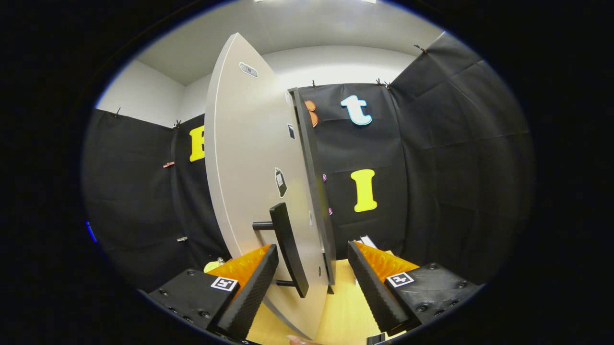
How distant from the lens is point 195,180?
35.50 inches

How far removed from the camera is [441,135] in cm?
58.8

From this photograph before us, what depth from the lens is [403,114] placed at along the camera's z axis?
2.732ft

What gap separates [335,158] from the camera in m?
0.976

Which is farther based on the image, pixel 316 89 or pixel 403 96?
pixel 316 89

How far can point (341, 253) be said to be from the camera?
997 mm

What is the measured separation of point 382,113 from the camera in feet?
3.013

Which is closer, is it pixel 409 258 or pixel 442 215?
pixel 442 215

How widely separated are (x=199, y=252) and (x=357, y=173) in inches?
53.84

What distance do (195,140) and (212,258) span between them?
1.037 m

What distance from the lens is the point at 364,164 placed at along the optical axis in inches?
37.85

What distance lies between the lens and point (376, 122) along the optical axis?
932 mm

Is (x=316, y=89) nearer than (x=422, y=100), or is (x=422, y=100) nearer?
(x=422, y=100)

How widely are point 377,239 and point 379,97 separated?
1169mm

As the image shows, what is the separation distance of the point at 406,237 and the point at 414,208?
27.1 cm

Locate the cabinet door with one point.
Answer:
[249,158]

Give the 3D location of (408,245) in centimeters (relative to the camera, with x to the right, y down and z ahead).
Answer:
(71.4, 55.4, 88.5)

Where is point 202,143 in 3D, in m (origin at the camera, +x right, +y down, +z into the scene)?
(-0.774, -0.286, 0.906)
